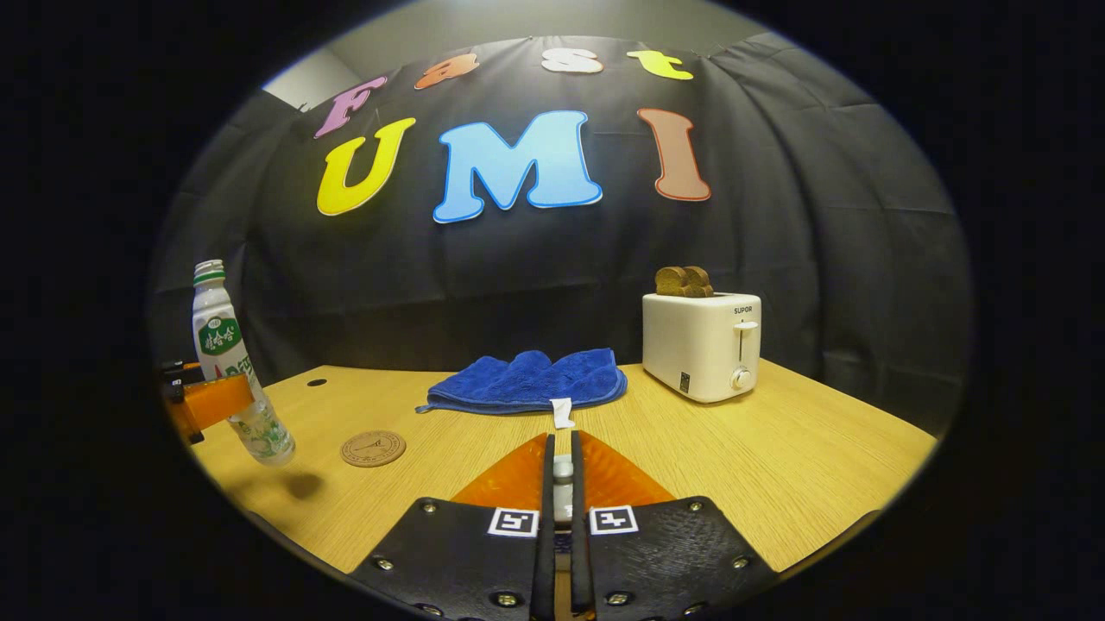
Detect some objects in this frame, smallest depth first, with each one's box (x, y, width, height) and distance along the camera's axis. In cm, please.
1. round wooden coaster: [340, 430, 66, 37]; 24.7 cm
2. white toaster: [642, 293, 119, 110]; 32.7 cm
3. blue towel: [416, 348, 211, 66]; 39.0 cm
4. blue letter M: [433, 110, 169, 113]; 53.7 cm

